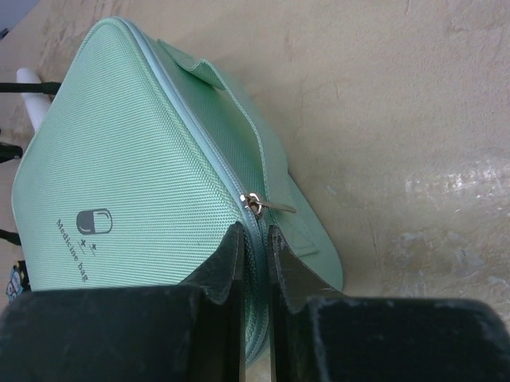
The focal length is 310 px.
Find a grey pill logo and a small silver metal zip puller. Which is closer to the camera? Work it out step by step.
Grey pill logo: pixel (92, 222), depth ~ 20.2 cm
Small silver metal zip puller: pixel (252, 202), depth ~ 14.0 cm
Compare the depths: 14.0 < 20.2
Answer: small silver metal zip puller
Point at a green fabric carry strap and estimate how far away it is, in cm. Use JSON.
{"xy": [273, 158], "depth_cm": 16.6}
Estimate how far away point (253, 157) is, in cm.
16.9
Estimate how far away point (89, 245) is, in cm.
20.4
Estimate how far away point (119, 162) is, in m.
0.186
